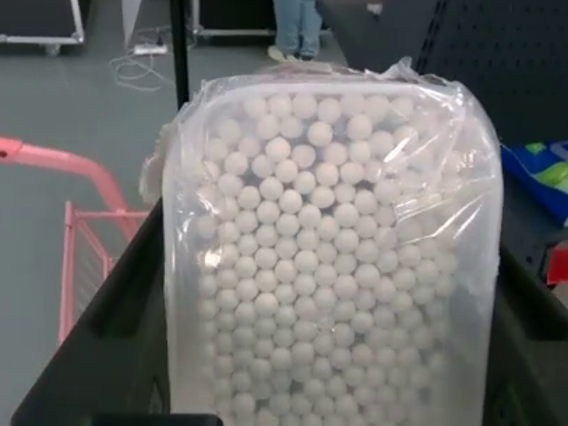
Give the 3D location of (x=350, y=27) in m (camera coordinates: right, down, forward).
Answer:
(0.117, -0.328, 0.818)

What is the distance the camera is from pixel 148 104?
7.093 feet

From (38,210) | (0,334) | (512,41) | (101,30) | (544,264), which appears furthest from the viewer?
(101,30)

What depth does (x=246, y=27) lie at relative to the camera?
8.281ft

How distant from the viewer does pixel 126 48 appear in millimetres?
2444

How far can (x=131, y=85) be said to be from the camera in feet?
7.342

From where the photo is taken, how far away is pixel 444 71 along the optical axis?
0.655m

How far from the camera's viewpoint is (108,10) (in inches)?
106.40

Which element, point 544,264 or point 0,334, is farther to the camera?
point 0,334

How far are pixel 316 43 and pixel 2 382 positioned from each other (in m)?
2.120

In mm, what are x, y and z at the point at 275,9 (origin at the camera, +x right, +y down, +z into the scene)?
(-49, -1065, 2411)

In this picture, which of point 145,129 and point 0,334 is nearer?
point 0,334

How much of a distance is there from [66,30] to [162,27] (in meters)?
0.622

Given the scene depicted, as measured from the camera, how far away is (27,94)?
2.060 m

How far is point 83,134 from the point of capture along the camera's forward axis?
1939mm

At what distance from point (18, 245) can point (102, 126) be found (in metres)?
0.709

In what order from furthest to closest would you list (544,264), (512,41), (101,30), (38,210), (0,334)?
(101,30) → (38,210) → (0,334) → (512,41) → (544,264)

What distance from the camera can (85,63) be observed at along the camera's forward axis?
2.302 metres

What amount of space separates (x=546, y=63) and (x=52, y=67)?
2216mm

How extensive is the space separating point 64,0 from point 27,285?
1.430 meters

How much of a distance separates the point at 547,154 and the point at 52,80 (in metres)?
2.228

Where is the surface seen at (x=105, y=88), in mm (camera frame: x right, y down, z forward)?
(-858, -593, 2183)

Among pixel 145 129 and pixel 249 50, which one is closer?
pixel 145 129
